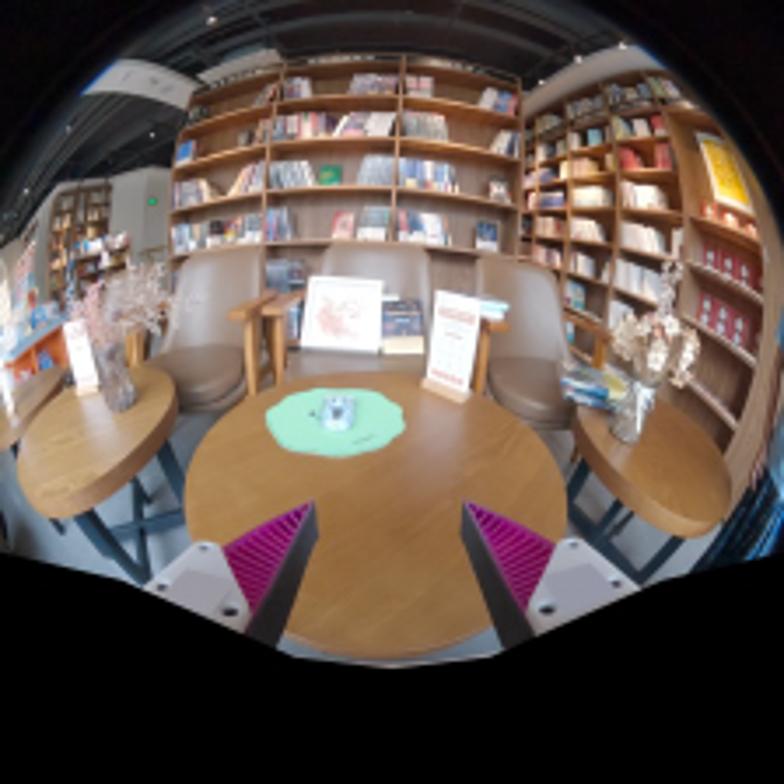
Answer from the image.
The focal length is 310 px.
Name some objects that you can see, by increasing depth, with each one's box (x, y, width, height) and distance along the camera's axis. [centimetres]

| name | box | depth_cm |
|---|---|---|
| round wooden side table | [186, 371, 381, 291] | 29.5 |
| glass vase | [609, 378, 49, 66] | 50.1 |
| green placemat | [266, 388, 140, 70] | 53.1 |
| white sign stand | [420, 290, 60, 112] | 59.3 |
| brown leather chair | [147, 248, 126, 162] | 107.3 |
| white framed picture | [301, 276, 84, 78] | 113.3 |
| book | [382, 298, 42, 56] | 113.8 |
| brown leather chair | [476, 256, 98, 174] | 114.2 |
| brown leather chair | [287, 242, 147, 136] | 118.8 |
| book | [318, 164, 25, 22] | 175.9 |
| book | [332, 210, 22, 28] | 198.5 |

